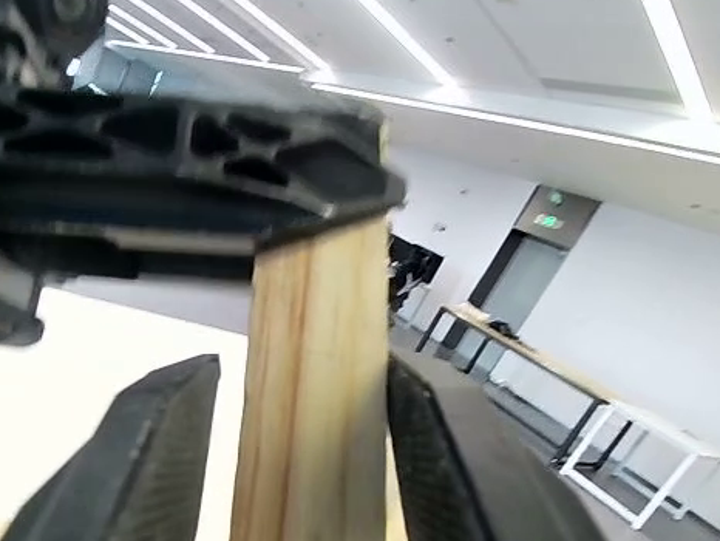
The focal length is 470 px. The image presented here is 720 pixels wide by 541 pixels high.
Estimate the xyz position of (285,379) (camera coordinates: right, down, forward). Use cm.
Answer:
(-1.4, 2.0, 8.5)

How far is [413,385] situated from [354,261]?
27 mm

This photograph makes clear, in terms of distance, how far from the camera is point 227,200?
0.290 ft

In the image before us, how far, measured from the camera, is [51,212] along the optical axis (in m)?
0.086

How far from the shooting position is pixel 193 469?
78 millimetres

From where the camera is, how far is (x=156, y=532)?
61 mm

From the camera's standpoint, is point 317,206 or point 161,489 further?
point 317,206

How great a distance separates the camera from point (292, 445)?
0.270 ft

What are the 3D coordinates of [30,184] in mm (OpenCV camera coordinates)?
(-63, -17, 86)

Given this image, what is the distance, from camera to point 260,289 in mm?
88

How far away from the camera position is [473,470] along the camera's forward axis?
0.060 meters

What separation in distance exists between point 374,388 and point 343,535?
1.06 inches

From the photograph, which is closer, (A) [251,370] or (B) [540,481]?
(B) [540,481]

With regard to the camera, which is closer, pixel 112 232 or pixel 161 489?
pixel 161 489

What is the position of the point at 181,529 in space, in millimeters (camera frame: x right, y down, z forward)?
(-29, 43, 71)

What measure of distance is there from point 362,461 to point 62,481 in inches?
1.94

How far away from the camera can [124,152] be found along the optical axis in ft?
0.282

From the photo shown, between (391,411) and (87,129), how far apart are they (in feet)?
0.256

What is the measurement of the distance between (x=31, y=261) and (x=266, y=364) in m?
0.066

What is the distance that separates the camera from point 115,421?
64 mm

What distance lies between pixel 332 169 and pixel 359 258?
1.8 cm
